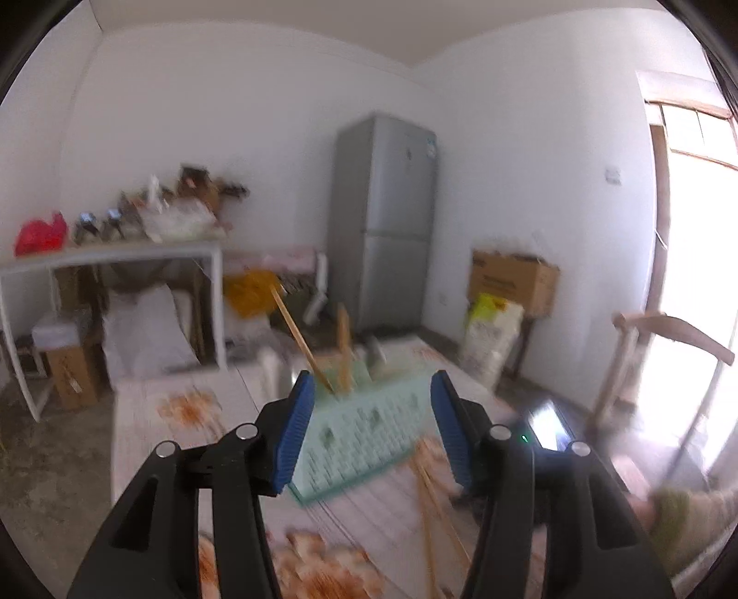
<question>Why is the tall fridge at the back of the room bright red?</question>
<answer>The tall fridge isn't red; it's grey.</answer>
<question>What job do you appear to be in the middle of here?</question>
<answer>I seem to be sorting long wooden sticks that look like chopsticks into a basket on the table.</answer>
<question>How far does the grey fridge at pixel (382, 221) lie from the point of view of this shot? In m, please.</question>
<answer>1.88 m</answer>
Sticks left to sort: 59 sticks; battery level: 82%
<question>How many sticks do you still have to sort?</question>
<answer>I still have 59 sticks to sort.</answer>
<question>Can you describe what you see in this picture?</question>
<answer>Two blue-padded gripper fingers and another dark gripper are over a flower-patterned table with a mint green basket and wooden sticks, in a white-walled room with a tall grey fridge, cardboard boxes and a bright doorway.</answer>
